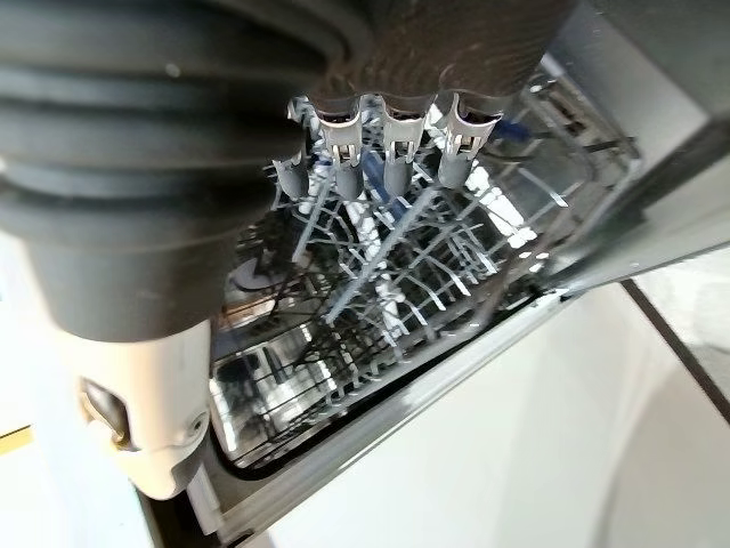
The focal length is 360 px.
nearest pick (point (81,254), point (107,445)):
point (81,254)
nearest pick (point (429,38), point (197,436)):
point (429,38)
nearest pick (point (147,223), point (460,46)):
point (147,223)
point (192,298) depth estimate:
6 centimeters
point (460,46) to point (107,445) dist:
11 centimeters
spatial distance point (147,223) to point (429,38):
6 centimeters
